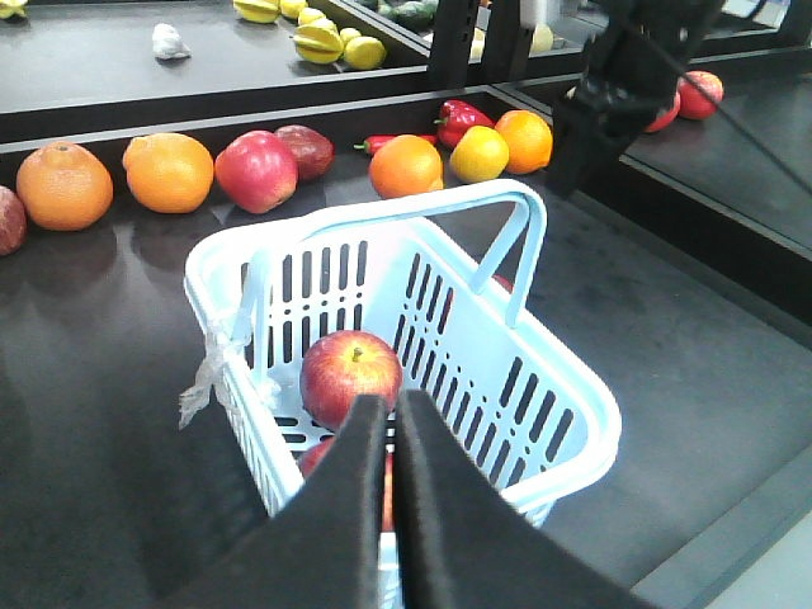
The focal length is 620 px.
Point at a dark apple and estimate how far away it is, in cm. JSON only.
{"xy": [255, 170], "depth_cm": 71.1}
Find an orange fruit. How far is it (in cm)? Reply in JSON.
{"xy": [64, 183], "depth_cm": 63.9}
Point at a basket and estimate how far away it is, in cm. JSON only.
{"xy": [373, 267], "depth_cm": 52.0}
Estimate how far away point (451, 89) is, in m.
1.030
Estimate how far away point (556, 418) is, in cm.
38.9
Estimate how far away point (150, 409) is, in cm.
50.0
